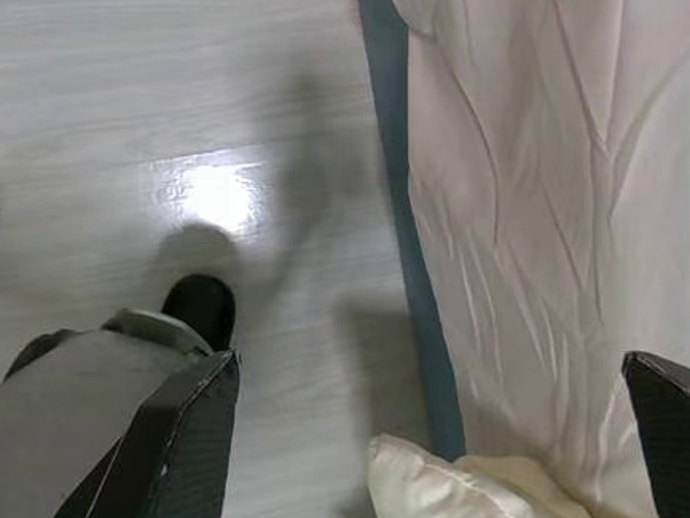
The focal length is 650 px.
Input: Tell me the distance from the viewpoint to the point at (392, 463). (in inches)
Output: That's 13.7 inches.
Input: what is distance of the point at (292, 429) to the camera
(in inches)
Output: I'd estimate 27.0 inches.
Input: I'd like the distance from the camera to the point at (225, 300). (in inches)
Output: 25.0 inches or so.
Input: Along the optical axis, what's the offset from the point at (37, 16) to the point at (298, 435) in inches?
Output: The point at (298, 435) sits 3.8 inches further back.
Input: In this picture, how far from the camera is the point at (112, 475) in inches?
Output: Somewhere near 3.0 inches.
